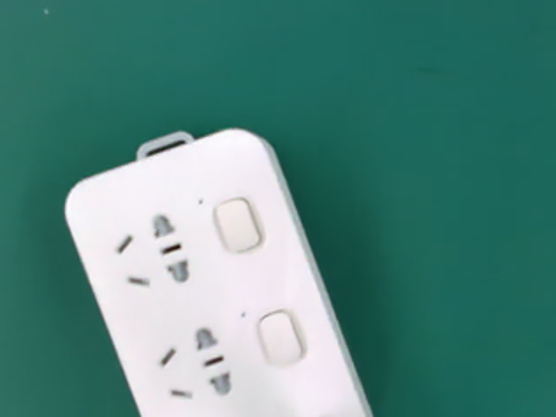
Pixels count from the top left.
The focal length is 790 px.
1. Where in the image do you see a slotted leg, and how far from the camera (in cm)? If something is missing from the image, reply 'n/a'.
n/a
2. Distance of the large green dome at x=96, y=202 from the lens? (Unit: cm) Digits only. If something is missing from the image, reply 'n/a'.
n/a
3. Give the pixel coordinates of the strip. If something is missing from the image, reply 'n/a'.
x=173, y=317
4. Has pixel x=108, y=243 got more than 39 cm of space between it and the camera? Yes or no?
no
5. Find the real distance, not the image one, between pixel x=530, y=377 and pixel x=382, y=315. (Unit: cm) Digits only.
6.2
